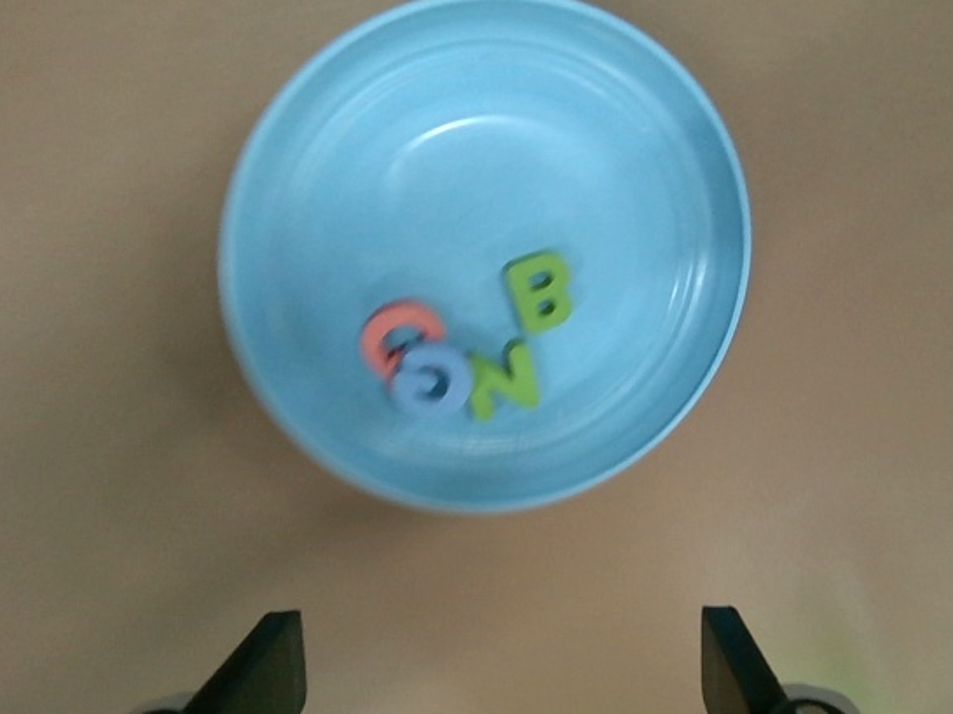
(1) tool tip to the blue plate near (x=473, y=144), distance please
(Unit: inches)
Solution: 6.7 inches
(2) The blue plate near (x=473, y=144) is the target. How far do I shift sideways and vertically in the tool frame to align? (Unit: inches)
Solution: left 0.6 inches; up 5.3 inches
